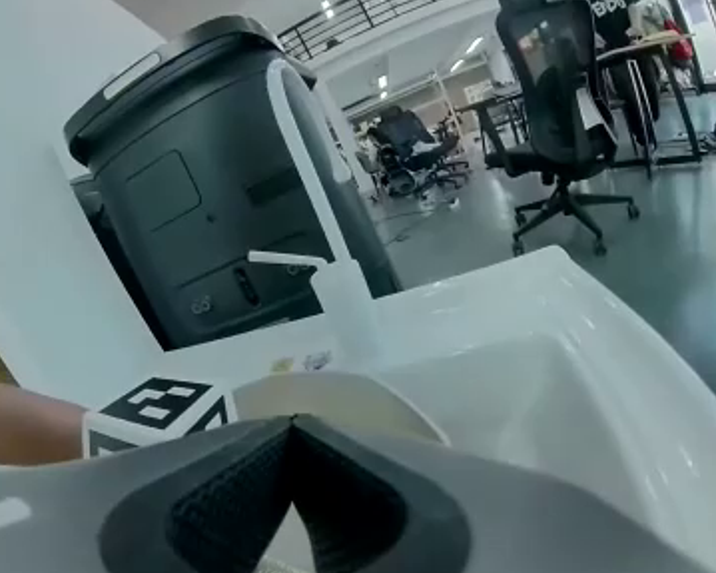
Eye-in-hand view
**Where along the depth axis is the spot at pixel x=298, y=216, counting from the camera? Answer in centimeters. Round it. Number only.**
54

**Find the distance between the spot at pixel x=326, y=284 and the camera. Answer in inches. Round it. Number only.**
12

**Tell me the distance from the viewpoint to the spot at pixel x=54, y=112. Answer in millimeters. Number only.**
970

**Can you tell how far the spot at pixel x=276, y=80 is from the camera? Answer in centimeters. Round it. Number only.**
25

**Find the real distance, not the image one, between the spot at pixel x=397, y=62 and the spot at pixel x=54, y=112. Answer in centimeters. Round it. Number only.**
539

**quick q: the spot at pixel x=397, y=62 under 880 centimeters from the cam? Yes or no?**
Yes

